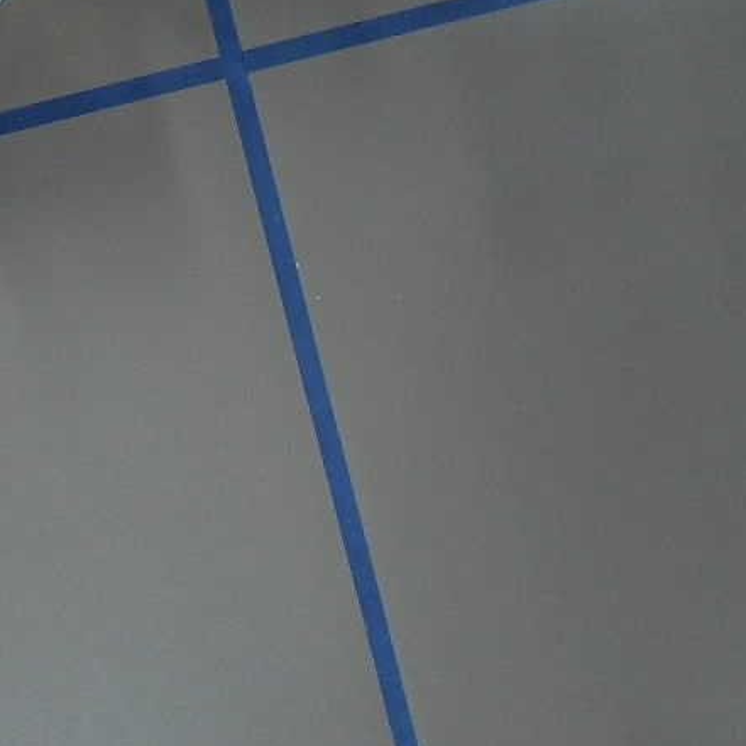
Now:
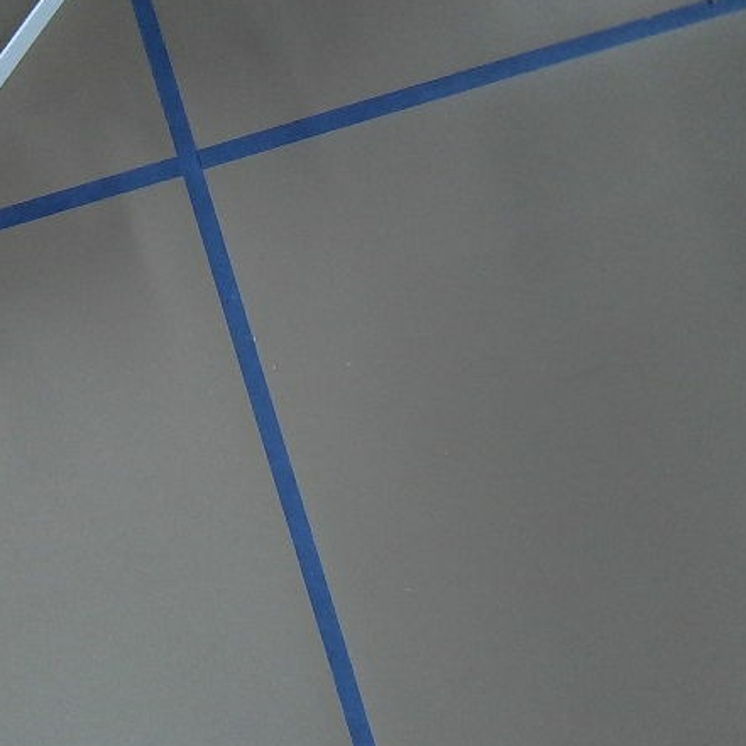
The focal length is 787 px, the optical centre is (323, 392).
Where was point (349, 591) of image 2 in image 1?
[386, 540]
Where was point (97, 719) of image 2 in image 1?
[113, 663]
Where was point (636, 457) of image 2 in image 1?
[701, 412]
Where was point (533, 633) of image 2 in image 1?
[579, 593]
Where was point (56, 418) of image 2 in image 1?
[78, 342]
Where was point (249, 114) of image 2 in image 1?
[302, 12]
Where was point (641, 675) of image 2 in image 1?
[689, 641]
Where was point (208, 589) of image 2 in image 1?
[237, 532]
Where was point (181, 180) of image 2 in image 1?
[224, 83]
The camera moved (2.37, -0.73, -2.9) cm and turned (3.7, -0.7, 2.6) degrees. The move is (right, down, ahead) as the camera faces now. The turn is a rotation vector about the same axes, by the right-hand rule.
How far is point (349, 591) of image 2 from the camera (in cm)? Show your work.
Same point in image 1: (386, 540)
Lens distortion: small
With the camera's turn undone = (386, 540) rotated by (-3.7, 0.7, -2.6) degrees = (405, 590)
Parallax in x = 405 − 349 = 56 px
Pixels from centre = 405 − 323 = 82 px
Depth = (focal length × move right − pixels from centre × move ahead) / parallax = (787 × 2.37 − 82 × (-2.9)) / 56 = (1865.19 − (-237.8)) / 56 = 2102.99 / 56 = 37.6 cm
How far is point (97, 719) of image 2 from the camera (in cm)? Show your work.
Same point in image 1: (113, 663)
Lens distortion: small
With the camera's turn undone = (113, 663) rotated by (-3.7, 0.7, -2.6) degrees = (132, 730)
Parallax in x = 132 − 97 = 35 px
Pixels from centre = 132 − 323 = -191 px
Depth = (focal length × move right − pixels from centre × move ahead) / parallax = (787 × 2.37 − (-191) × (-2.9)) / 35 = (1865.19 − 553.9) / 35 = 1311.29 / 35 = 37.5 cm
